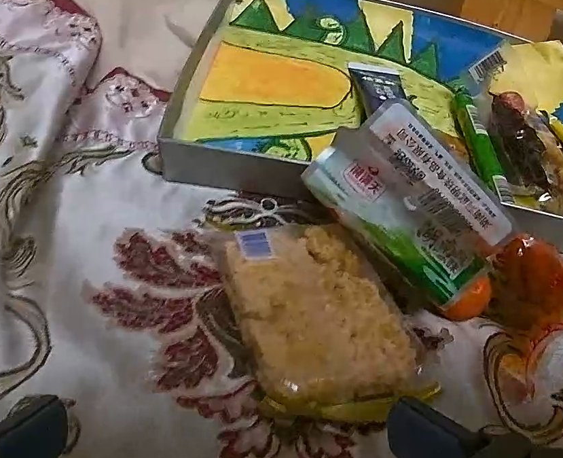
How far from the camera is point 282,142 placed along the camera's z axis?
1.119 feet

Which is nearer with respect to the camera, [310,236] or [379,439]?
[379,439]

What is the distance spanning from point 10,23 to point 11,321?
0.820ft

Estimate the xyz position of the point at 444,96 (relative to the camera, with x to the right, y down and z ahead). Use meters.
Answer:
(0.140, -0.114, 0.405)

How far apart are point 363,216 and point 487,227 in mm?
65

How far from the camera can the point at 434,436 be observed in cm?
10.7

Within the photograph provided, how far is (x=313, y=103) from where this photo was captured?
0.37 m

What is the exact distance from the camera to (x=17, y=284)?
0.697 feet

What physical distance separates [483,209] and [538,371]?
0.08m

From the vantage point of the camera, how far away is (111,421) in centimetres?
16.9

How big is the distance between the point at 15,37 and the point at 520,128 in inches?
14.66

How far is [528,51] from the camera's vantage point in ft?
1.45

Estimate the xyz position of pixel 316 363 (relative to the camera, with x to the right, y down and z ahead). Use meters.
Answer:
(0.014, 0.053, 0.195)

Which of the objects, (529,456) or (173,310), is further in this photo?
(173,310)

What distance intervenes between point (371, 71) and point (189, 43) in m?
0.16

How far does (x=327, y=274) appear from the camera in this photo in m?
0.24

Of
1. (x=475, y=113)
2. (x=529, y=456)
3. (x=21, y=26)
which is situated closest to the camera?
(x=529, y=456)

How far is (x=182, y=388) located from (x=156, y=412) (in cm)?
1.5

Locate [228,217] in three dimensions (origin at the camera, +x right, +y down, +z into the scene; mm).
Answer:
(-30, -6, 282)

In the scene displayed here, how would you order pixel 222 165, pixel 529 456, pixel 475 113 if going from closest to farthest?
pixel 529 456 → pixel 222 165 → pixel 475 113

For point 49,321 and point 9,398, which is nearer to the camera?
point 9,398

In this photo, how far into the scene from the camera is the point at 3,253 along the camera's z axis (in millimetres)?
212

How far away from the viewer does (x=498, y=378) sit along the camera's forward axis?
21.6cm
